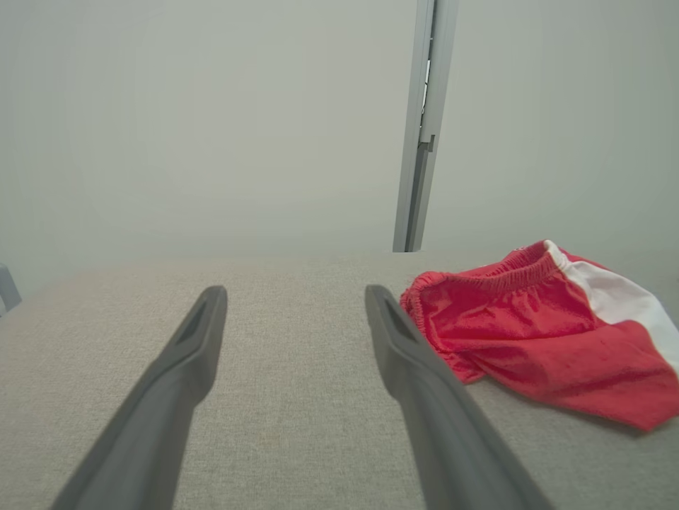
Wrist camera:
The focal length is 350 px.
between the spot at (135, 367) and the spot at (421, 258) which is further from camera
The spot at (421, 258)
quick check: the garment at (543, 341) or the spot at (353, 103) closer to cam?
The garment at (543, 341)
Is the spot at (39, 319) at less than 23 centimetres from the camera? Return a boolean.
False
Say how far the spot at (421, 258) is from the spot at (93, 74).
About 68.4 centimetres
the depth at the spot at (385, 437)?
About 22.7 centimetres
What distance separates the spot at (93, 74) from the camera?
About 61.3 centimetres
